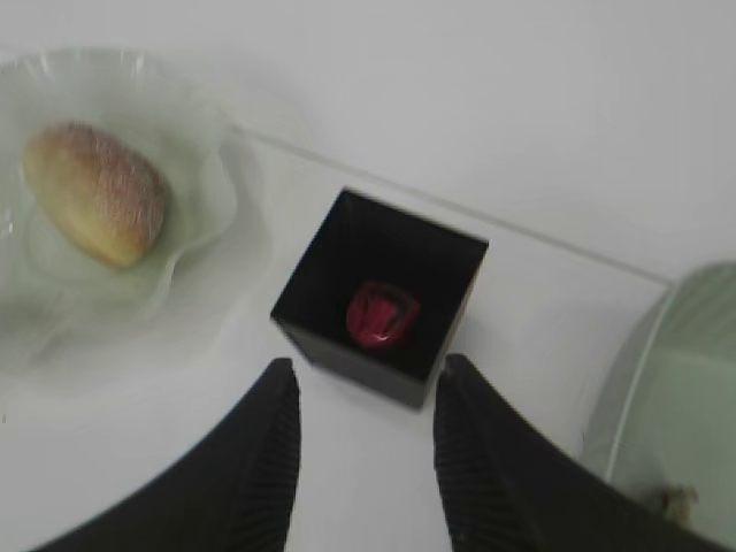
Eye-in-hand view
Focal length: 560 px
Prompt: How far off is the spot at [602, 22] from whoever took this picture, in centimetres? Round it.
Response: 43

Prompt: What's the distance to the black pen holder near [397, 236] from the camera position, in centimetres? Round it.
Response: 28

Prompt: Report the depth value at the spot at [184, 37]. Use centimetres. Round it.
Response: 45

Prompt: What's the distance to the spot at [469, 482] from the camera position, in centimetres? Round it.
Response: 9

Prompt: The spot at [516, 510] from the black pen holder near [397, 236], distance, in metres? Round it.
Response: 0.21

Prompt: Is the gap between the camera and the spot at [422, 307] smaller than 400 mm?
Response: Yes

